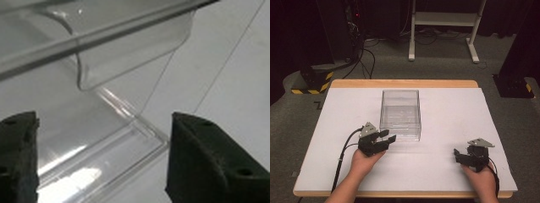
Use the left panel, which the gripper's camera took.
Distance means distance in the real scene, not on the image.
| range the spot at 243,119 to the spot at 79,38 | 22.1 centimetres |
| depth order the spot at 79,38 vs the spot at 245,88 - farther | the spot at 245,88 |
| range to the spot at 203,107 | 27.6 centimetres |
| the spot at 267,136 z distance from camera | 27.7 centimetres |
